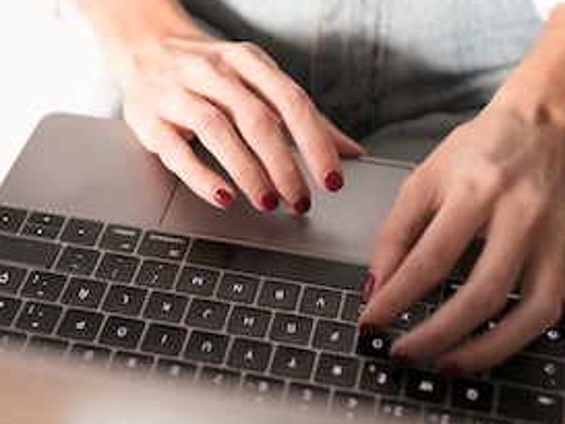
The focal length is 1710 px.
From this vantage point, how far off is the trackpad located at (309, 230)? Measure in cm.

Approximately 77.9 cm

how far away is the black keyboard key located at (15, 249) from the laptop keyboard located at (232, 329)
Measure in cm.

Approximately 10.7 cm

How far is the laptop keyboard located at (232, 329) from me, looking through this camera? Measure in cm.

Approximately 73.7 cm

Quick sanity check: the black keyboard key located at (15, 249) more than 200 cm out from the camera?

Nope

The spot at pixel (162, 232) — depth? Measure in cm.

Approximately 77.5 cm

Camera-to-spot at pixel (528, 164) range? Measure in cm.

Approximately 78.0 cm

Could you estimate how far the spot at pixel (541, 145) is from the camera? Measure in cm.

Approximately 79.3 cm

